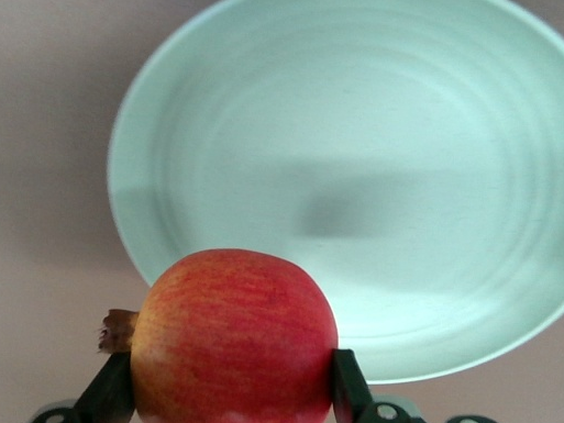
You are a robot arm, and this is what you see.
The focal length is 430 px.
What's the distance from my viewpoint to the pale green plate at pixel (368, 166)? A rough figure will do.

197 millimetres.

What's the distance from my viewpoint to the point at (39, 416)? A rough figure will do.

108 millimetres.

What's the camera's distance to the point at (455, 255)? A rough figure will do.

216 millimetres.

